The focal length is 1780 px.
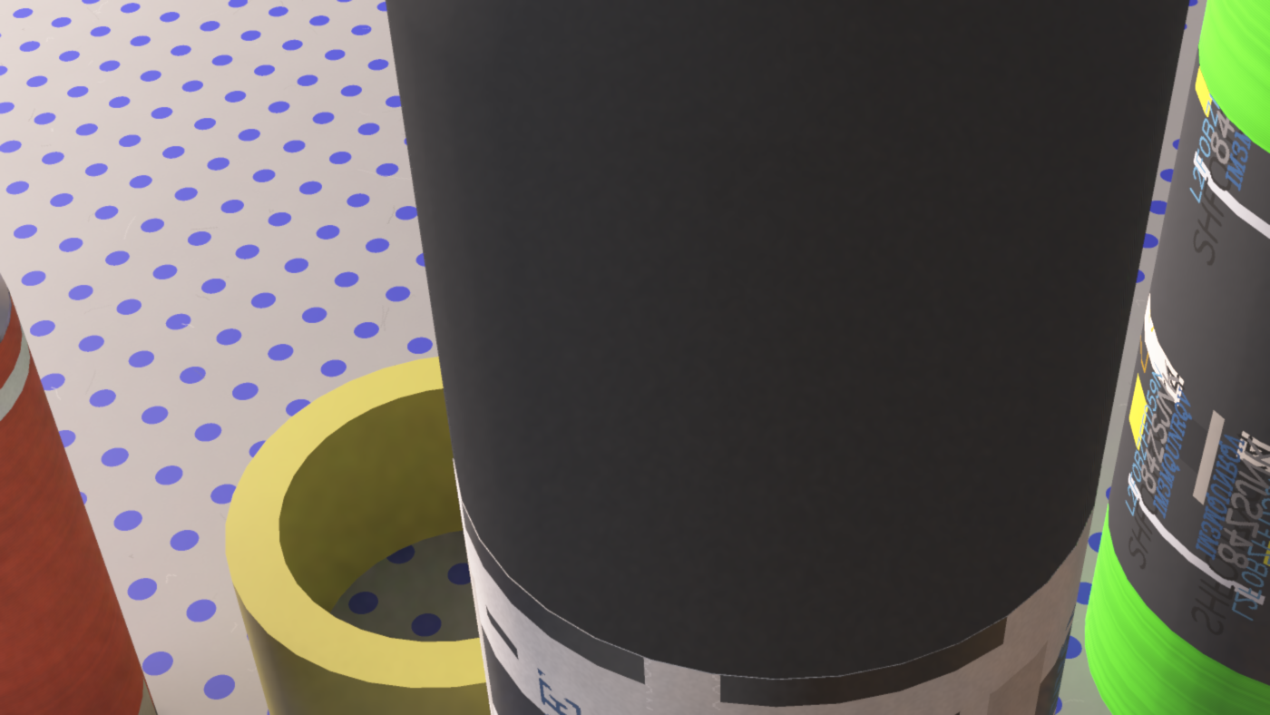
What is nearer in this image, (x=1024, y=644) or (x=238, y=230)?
(x=1024, y=644)

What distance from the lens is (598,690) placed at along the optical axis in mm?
224

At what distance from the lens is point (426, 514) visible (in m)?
0.437

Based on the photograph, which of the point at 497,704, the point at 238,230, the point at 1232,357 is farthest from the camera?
the point at 238,230

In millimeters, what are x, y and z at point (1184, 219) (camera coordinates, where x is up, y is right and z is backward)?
(25, 98, -318)

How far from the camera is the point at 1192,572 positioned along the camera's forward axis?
34.8 centimetres

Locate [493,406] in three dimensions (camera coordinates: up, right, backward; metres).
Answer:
(-0.006, -0.016, -0.205)

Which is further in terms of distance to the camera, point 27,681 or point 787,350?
point 27,681

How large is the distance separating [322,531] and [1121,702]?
7.23 inches

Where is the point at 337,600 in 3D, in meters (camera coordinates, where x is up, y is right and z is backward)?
(-0.058, -0.072, -0.428)

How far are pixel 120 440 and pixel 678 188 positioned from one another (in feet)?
1.116

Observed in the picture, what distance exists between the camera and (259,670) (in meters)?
0.385

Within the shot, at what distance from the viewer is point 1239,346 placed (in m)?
0.311

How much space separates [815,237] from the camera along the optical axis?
16.8 cm

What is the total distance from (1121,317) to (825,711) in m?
0.059

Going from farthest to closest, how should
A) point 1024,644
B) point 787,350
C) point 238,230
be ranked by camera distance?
point 238,230 → point 1024,644 → point 787,350

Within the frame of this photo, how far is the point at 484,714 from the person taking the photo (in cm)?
35.4

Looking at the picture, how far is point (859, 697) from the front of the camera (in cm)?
21.5

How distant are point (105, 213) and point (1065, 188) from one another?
0.430 m

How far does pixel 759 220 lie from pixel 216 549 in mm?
305

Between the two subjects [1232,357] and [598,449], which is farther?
[1232,357]

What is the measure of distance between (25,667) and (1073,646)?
0.228m

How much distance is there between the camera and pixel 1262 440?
1.038ft
